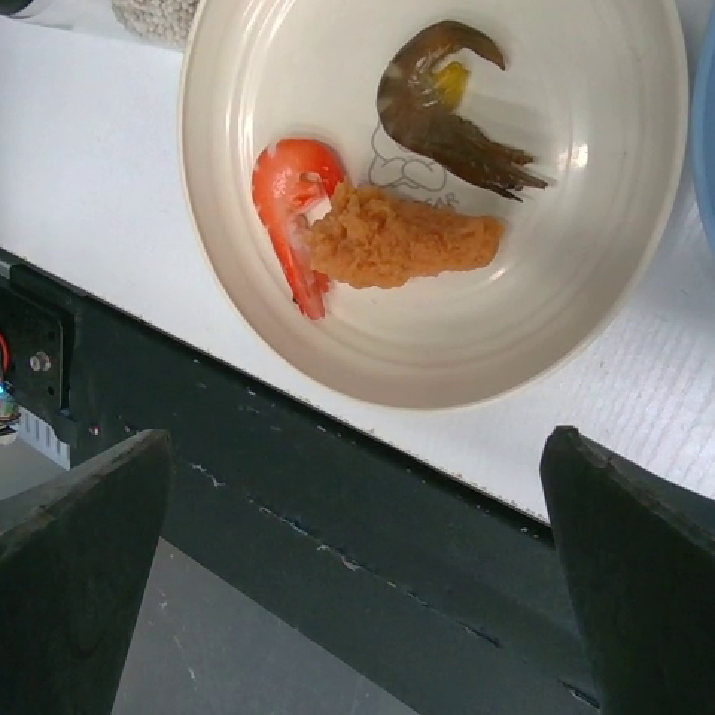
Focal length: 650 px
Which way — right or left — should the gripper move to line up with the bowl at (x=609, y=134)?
Right.
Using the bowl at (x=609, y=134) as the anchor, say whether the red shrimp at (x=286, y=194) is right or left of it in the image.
Left.
